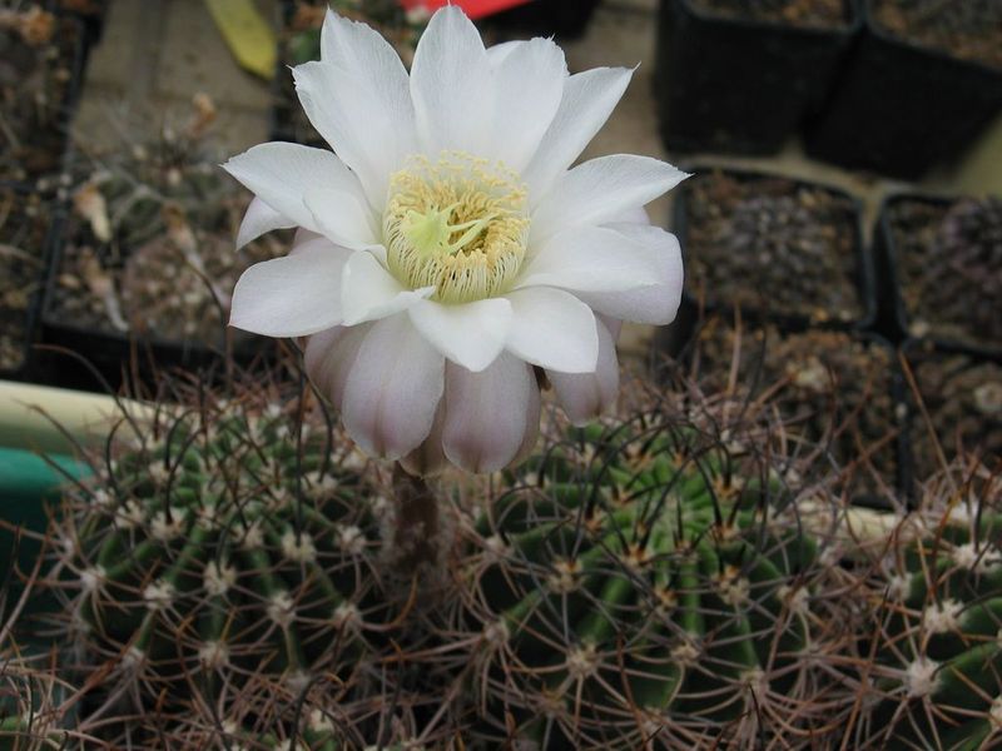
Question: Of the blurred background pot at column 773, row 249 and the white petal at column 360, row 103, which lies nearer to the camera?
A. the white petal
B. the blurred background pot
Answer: A.

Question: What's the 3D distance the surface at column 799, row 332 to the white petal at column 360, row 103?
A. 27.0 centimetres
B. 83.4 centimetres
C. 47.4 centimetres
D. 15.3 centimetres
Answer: A.

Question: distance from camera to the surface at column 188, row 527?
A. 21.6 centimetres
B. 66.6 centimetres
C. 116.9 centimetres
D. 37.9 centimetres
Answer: D.

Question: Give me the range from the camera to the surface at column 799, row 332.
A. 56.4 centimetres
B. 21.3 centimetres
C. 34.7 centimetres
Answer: A.

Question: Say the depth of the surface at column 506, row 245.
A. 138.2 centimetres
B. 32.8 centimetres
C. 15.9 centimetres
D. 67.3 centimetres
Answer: B.

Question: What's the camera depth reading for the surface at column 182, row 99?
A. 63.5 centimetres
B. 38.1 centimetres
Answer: A.

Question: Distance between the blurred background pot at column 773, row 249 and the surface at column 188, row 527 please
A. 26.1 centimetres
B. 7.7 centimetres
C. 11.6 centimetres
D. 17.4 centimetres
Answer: A.

